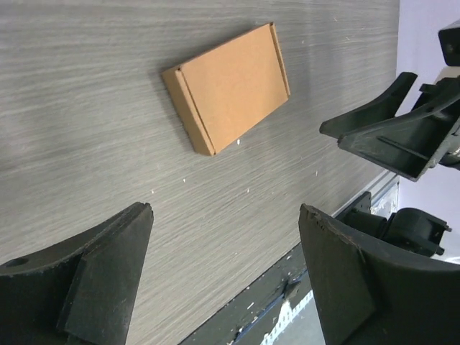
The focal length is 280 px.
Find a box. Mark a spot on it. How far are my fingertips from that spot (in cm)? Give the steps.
Where the fingertips would meet: at (224, 208), depth: about 14.9 cm
Box: at (224, 90), depth: about 25.7 cm
Ahead = object depth - fingertip depth = 25.7 - 14.9 = 10.8 cm
Right of the fingertips: about -0.2 cm
Down from the fingertips: about -9.4 cm
Distance = sqrt(ahead^2 + right^2 + down^2) = sqrt(10.8^2 + (-0.2)^2 + (-9.4)^2) = 14.3 cm
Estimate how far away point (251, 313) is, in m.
0.385
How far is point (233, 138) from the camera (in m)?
0.274
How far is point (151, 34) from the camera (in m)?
0.228
